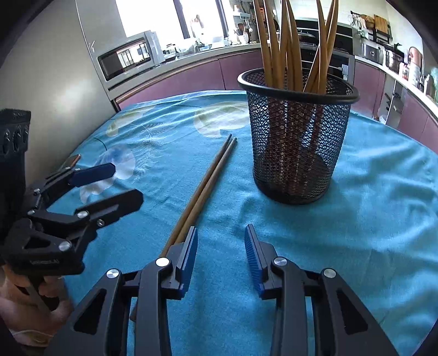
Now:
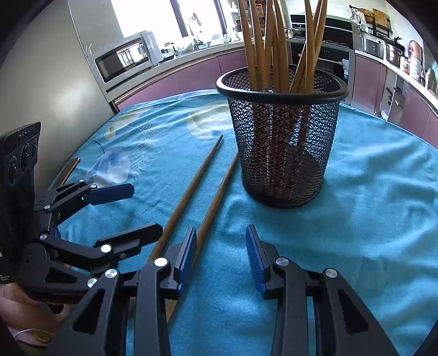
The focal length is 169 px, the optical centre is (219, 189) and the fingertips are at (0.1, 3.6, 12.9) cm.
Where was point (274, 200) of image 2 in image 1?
[287, 196]
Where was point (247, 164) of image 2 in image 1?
[261, 161]
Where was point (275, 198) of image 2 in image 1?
[288, 194]
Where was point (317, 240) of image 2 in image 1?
[328, 234]
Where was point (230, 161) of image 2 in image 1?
[241, 159]
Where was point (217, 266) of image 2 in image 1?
[232, 262]
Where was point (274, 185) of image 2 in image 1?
[288, 182]
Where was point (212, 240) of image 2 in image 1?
[227, 236]
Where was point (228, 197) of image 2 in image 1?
[240, 194]
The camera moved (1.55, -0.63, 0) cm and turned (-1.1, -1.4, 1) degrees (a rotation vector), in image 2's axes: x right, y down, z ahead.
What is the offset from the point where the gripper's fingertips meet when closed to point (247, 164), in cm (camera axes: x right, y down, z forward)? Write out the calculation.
In image 1: (261, 161)
Lens distortion: too large to triangulate
Estimated depth ~ 13.3 cm
Right of the camera = (x - centre x) * depth / focal length = (247 - 219) * 13.3 / 169 = 2.2 cm
Down from the camera = (y - centre y) * depth / focal length = (164 - 189) * 13.3 / 169 = -2.0 cm
Offset = (right, down, depth) - fingertips = (2.2, -2.0, 13.3) - (0.1, 3.6, 12.9) = (2.1, -5.6, 0.4) cm
Between the fingers? no
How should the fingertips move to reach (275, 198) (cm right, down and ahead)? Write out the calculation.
In image 1: (288, 194)
Lens distortion: too large to triangulate
Estimated depth ~ 13.4 cm
Right of the camera ~ 4.6 cm
Down from the camera ~ 0.7 cm
Offset = (right, down, depth) - fingertips = (4.6, 0.7, 13.4) - (0.1, 3.6, 12.9) = (4.5, -2.9, 0.5) cm
Between the fingers? no
